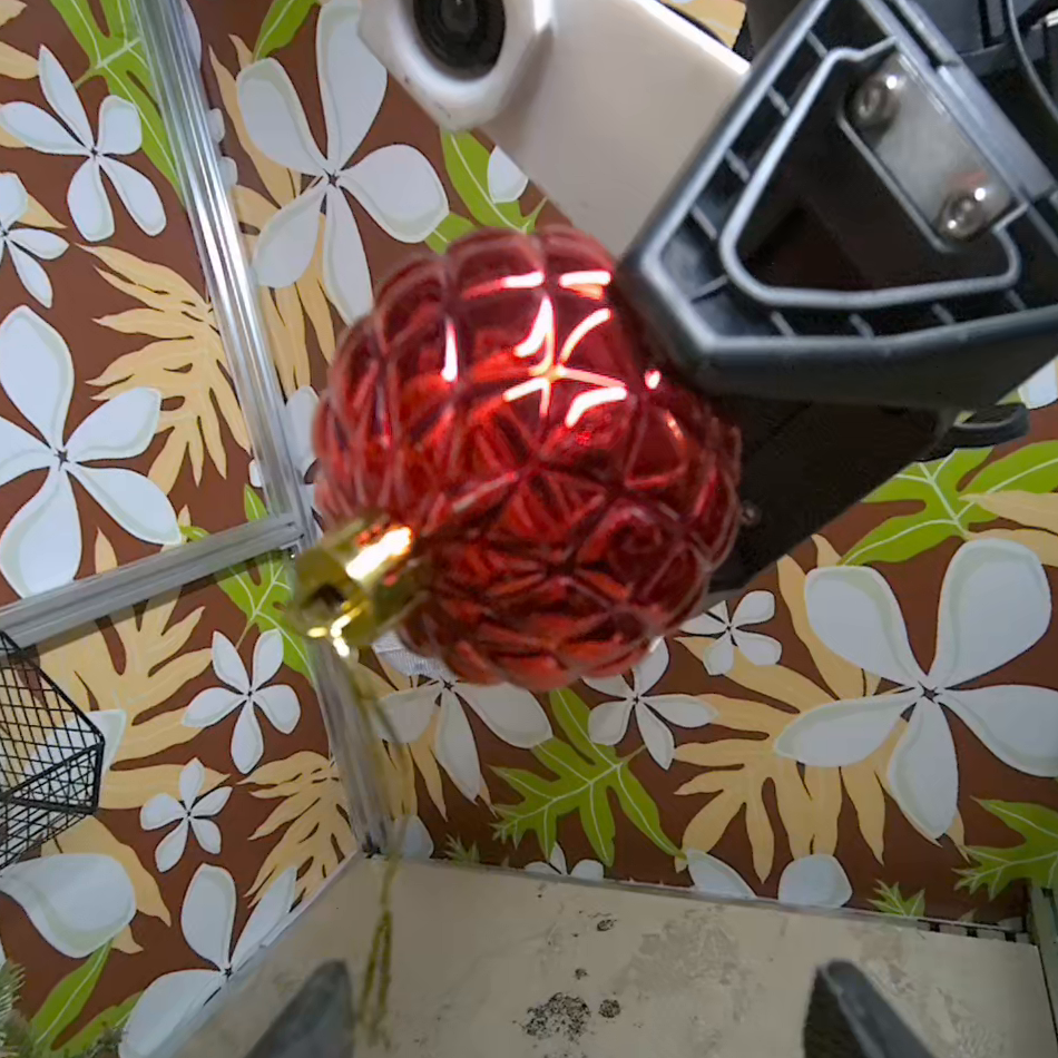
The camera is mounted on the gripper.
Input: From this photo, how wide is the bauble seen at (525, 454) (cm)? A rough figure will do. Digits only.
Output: 3
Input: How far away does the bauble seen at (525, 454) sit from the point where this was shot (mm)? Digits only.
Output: 76
